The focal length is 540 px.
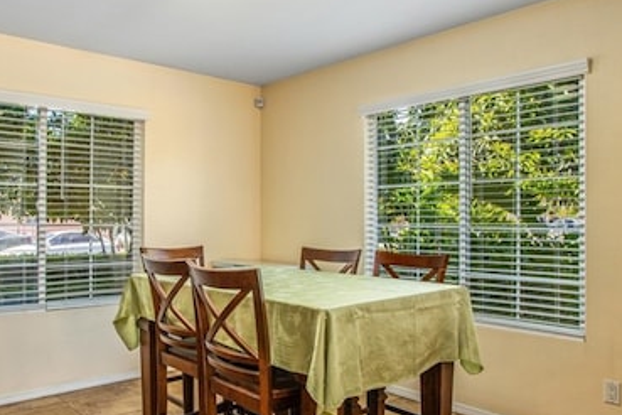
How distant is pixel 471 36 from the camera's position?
3.56m

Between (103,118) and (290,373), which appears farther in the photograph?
(103,118)

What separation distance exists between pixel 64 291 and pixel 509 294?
9.85 ft

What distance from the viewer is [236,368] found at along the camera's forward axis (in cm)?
204

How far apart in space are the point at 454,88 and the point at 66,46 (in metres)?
2.66

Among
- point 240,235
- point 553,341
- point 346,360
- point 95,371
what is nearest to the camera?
point 346,360

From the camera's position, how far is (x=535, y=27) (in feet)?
10.8

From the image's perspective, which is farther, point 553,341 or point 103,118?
point 103,118

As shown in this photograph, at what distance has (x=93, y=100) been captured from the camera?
3933 mm

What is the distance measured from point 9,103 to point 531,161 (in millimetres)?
3317

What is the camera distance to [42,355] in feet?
11.8

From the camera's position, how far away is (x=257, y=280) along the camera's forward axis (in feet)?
6.05

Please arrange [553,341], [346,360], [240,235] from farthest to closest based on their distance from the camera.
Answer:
1. [240,235]
2. [553,341]
3. [346,360]

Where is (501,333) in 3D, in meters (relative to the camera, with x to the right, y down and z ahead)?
(1.14, 0.76, 3.33)

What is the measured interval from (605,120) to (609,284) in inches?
33.3

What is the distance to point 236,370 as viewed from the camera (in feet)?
6.67

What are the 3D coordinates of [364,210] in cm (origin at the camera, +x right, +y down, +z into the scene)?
(39, 3, 411)

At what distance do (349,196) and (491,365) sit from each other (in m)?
1.58

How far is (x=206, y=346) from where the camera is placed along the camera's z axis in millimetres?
2126

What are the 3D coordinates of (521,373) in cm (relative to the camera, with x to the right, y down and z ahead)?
(122, 98, 322)

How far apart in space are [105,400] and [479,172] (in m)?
2.88

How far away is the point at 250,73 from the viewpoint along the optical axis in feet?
15.1

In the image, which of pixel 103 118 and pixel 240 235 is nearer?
pixel 103 118
